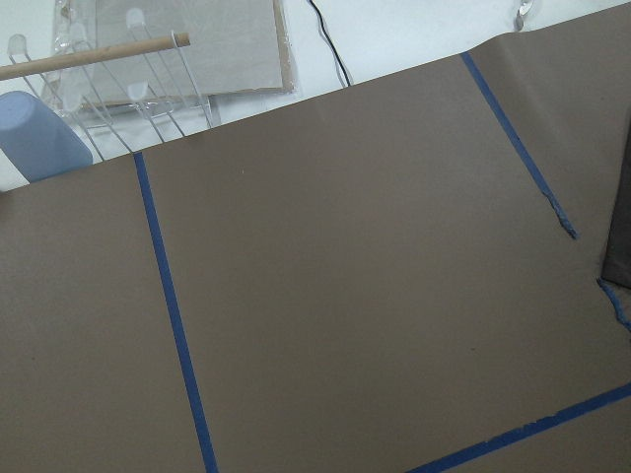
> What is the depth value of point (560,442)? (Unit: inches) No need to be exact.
about 16 inches
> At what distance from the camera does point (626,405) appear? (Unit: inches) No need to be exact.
about 16 inches
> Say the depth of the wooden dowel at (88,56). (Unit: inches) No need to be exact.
about 19 inches
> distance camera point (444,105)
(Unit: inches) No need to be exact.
about 21 inches
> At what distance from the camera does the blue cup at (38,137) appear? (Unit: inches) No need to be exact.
about 19 inches
